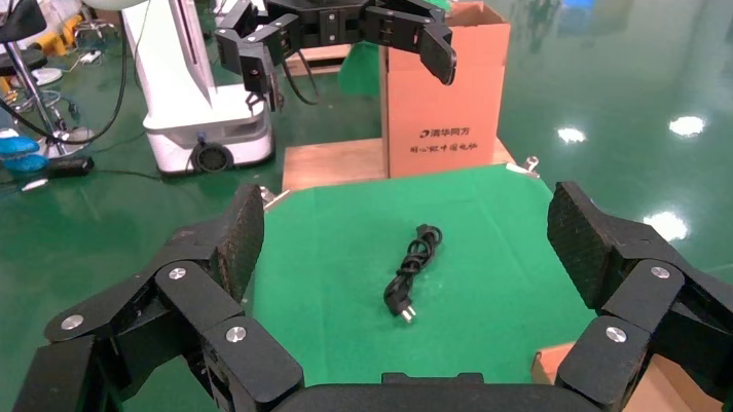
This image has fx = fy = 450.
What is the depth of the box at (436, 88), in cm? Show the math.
Real span ~ 39.9 cm
Endpoints: (382, 91), (502, 86)
Span in pixels = sqrt((502 - 382)**2 + (91 - 86)**2) = 120 px
Depth = focal length * real span / span in pixels = 450 * 39.9 / 120 = 149.6 cm
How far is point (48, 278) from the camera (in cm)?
163.9
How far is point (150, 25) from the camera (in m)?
1.82
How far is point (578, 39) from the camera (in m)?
3.20
